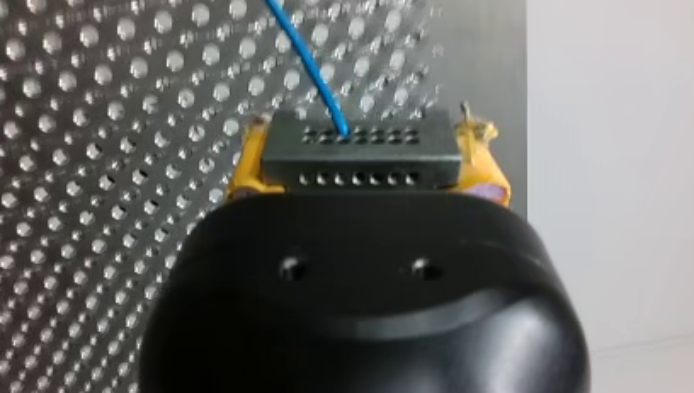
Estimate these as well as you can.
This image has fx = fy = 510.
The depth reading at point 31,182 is 302 millimetres.
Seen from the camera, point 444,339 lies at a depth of 69 millimetres.
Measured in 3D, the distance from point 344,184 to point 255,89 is 182 millimetres.
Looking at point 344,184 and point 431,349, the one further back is point 344,184.
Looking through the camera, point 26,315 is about 341 millimetres away.
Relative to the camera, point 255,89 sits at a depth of 289 millimetres.
